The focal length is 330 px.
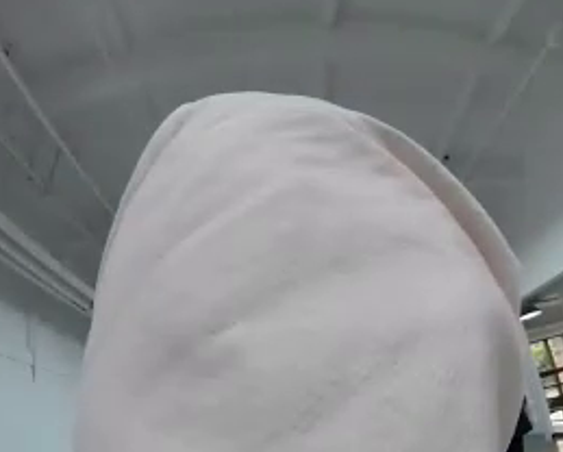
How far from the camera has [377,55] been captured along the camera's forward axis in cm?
273.4

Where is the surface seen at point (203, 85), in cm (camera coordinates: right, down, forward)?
(-61.1, -111.1, 272.1)

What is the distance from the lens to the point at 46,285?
250.5 centimetres

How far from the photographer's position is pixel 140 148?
3.015 m

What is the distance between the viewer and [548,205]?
344.5 centimetres

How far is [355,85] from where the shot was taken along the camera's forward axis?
2.965 meters

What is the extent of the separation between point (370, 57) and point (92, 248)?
129.09 inches

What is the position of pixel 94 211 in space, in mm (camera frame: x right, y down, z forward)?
(-1878, -238, 3339)

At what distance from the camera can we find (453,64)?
2812 mm

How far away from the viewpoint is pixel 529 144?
3.551 metres

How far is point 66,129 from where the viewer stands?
2638 mm

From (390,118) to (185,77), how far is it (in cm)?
186.7

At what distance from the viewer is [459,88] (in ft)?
9.941

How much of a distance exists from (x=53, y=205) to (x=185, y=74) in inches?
67.22

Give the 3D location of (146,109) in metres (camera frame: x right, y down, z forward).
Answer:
(-1.067, -0.967, 2.753)
